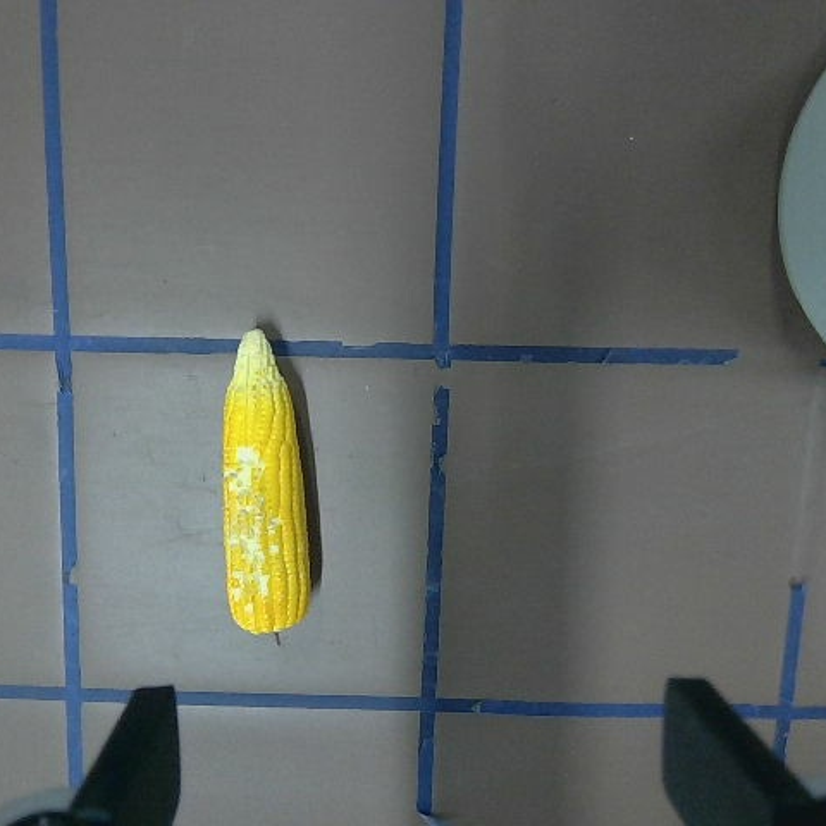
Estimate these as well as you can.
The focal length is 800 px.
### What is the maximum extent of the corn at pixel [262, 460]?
18.3 centimetres

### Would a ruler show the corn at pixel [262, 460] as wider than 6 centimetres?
no

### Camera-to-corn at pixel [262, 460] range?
47.0 centimetres

